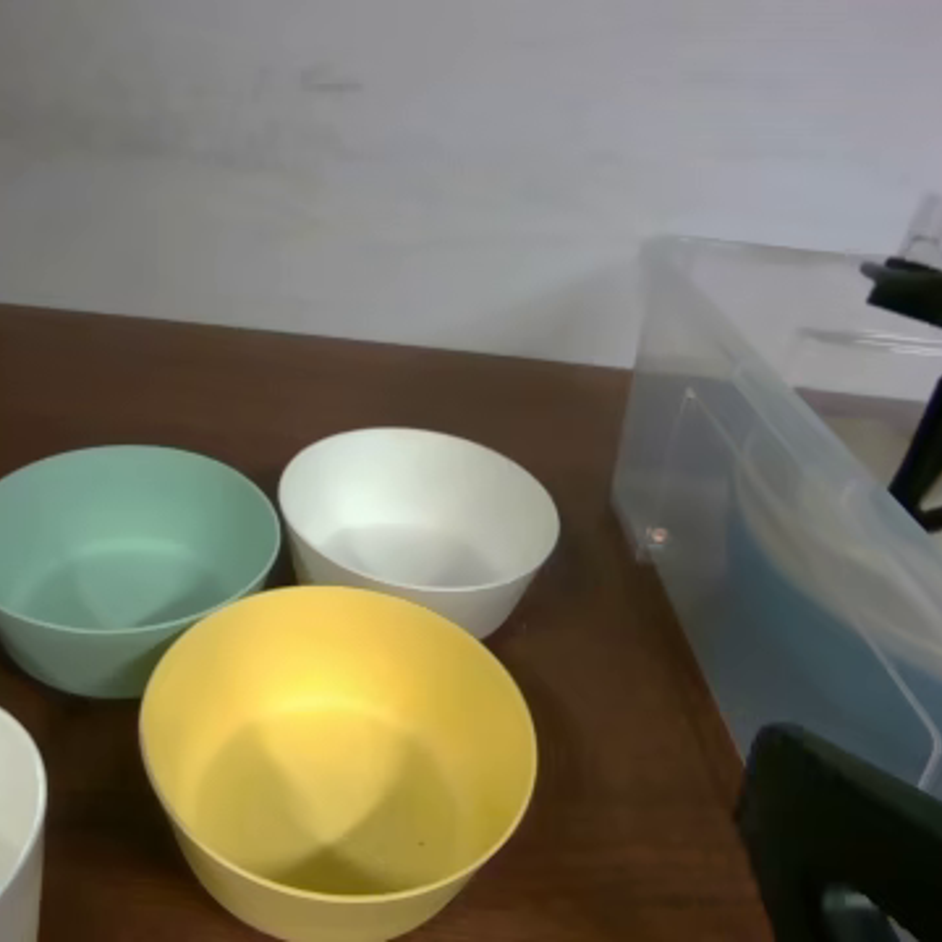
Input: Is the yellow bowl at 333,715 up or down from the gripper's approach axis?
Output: down
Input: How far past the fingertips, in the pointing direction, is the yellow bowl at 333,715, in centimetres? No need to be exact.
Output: 17 centimetres
